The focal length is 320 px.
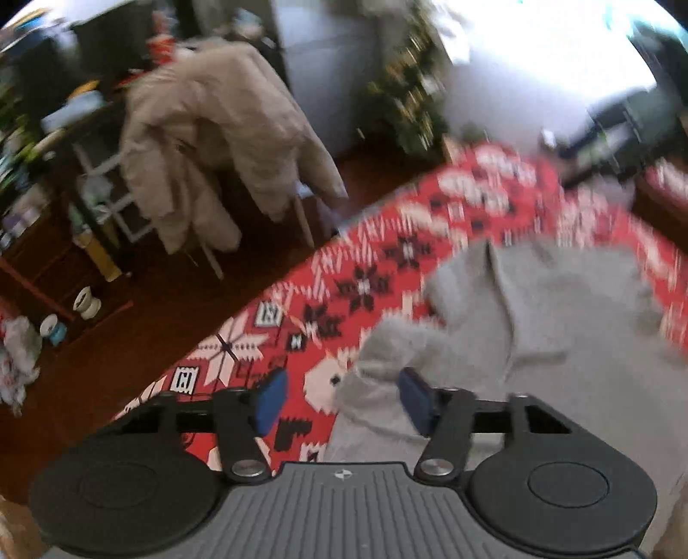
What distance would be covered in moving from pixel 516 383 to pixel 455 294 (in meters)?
0.117

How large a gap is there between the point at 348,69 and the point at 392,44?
23.6cm

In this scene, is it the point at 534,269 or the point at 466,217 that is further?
the point at 466,217

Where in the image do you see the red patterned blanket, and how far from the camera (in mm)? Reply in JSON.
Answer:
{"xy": [370, 275], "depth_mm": 383}

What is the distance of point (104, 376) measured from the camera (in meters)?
0.915

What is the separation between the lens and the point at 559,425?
0.071m

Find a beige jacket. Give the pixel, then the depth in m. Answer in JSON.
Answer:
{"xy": [224, 142], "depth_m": 0.710}

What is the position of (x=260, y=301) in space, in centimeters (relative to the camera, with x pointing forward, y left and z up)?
(37.6, 10.0, -0.2)

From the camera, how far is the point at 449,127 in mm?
1205

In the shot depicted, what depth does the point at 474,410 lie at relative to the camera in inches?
3.31

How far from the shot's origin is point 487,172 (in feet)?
1.618

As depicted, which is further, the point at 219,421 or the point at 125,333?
the point at 125,333

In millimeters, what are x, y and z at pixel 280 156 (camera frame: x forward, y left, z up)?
(761, 166, 370)

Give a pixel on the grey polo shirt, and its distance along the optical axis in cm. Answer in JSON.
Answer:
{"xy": [559, 327], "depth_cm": 29.8}

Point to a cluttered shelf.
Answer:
[39, 181]

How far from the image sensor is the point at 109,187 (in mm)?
1062

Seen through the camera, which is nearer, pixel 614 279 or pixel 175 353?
pixel 614 279

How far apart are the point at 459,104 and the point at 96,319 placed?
1.799m

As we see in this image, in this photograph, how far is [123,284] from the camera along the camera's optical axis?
116.2 cm

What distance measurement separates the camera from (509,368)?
0.281m

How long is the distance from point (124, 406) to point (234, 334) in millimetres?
848
